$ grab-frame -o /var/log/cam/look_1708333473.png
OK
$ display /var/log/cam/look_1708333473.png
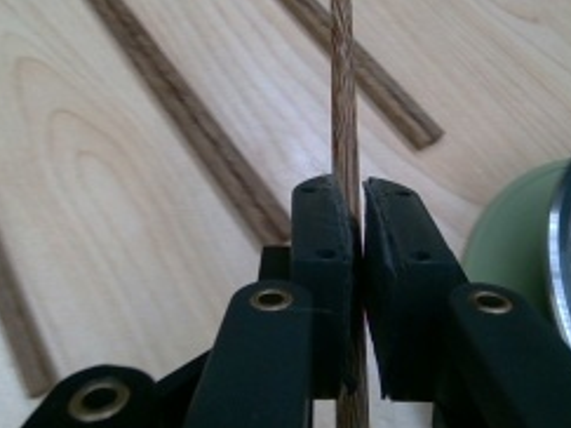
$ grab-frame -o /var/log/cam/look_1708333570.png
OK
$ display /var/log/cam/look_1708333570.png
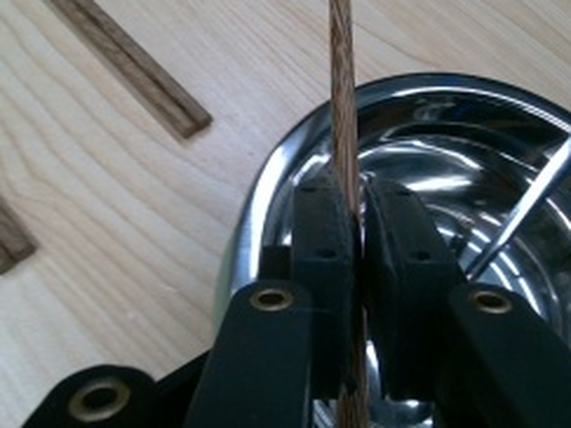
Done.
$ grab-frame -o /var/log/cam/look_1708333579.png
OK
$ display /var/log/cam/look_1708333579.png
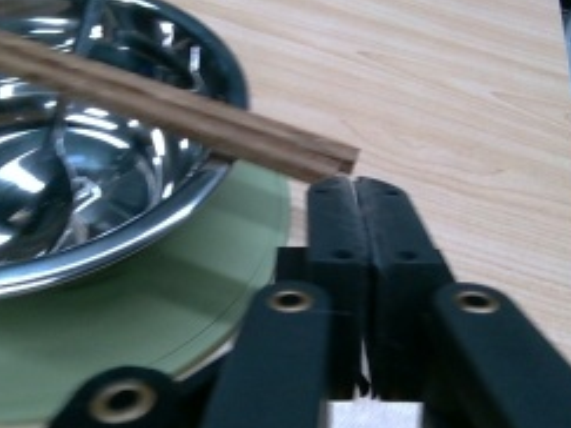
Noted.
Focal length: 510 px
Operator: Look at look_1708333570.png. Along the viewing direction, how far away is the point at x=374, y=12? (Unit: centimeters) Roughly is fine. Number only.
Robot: 24
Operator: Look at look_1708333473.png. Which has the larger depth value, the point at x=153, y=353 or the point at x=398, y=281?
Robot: point at x=153, y=353
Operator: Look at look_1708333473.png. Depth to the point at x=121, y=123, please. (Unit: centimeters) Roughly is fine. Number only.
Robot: 20
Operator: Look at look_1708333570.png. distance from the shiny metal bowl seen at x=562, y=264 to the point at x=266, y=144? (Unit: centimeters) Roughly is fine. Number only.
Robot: 12
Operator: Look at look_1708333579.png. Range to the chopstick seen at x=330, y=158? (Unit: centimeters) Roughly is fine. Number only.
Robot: 12
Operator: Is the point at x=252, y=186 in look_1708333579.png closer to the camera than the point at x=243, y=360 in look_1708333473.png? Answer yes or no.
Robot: No
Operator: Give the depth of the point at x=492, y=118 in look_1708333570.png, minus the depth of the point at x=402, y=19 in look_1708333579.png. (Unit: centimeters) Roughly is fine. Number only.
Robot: -15
